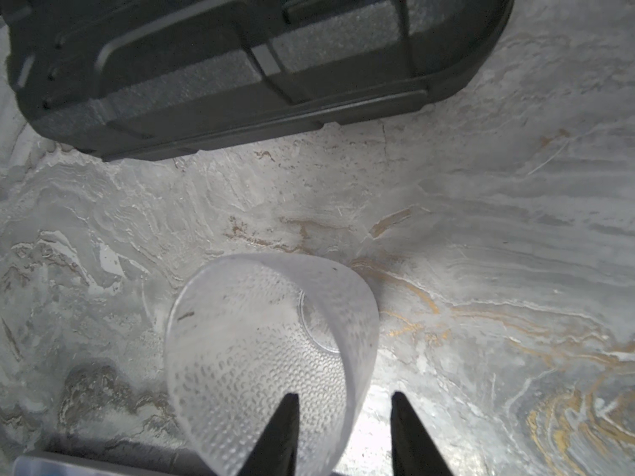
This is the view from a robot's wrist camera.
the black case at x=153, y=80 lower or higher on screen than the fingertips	higher
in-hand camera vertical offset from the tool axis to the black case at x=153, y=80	up 3.7 inches
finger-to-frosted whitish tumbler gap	3.0 inches
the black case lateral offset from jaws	left 3.2 inches
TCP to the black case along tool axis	2.8 inches
